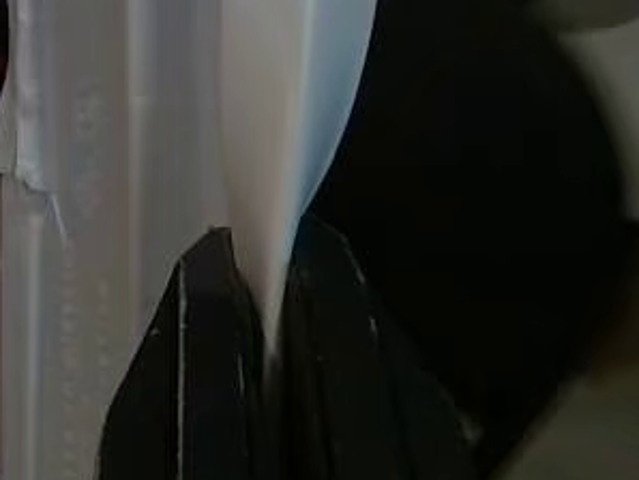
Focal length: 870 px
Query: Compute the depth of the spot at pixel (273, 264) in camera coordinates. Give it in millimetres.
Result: about 91 millimetres
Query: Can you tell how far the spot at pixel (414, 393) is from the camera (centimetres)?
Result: about 8.2 centimetres
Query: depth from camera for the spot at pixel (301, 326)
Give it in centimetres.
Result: about 8.4 centimetres
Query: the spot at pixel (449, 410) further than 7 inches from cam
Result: nope
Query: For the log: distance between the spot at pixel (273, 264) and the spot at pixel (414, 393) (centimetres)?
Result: about 1.9 centimetres
